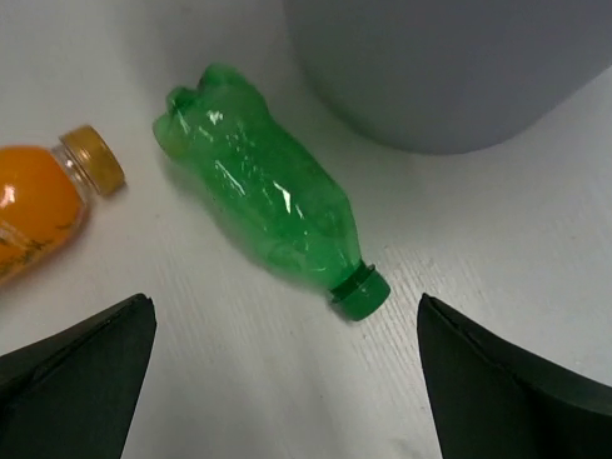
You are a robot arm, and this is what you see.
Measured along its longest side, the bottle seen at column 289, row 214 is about 0.162 m.
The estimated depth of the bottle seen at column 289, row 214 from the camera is 0.264 m.
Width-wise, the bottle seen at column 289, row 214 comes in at 0.061 m.
